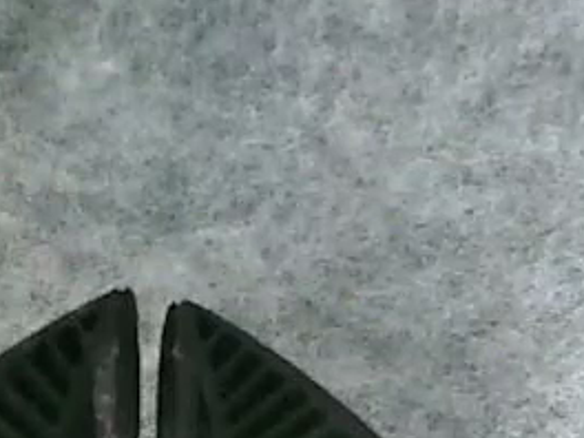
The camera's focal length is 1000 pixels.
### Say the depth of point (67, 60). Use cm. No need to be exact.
14 centimetres.

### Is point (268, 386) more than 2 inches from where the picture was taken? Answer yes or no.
Yes.

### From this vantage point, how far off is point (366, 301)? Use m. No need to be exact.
0.17 metres.

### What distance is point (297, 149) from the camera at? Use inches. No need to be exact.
6 inches.

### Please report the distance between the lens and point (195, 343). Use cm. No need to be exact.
12 centimetres.

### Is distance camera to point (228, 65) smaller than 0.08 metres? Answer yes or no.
No.

